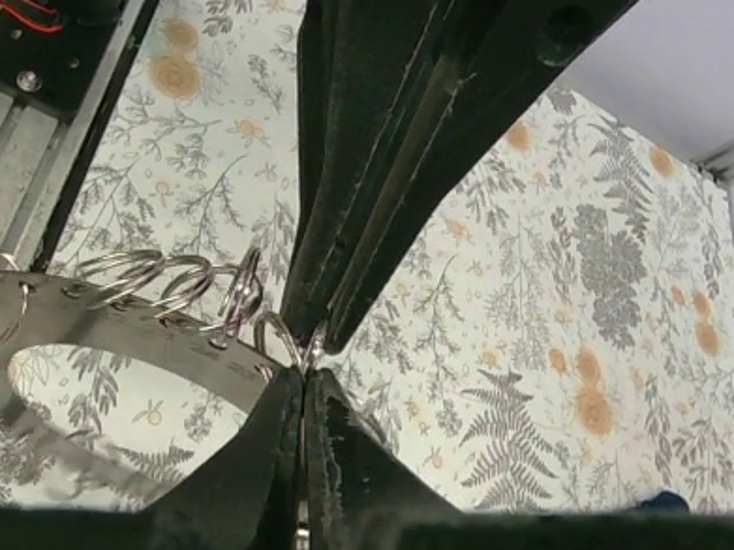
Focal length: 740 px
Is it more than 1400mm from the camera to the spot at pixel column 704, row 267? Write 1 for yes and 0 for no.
0
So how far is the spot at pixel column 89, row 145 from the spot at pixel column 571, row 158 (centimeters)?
Approx. 50.0cm
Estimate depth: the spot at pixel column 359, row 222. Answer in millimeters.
Approx. 141mm
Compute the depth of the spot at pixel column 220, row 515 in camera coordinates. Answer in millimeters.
Approx. 75mm
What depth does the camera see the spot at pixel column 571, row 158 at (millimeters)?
Approx. 784mm
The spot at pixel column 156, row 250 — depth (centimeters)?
Approx. 47.6cm
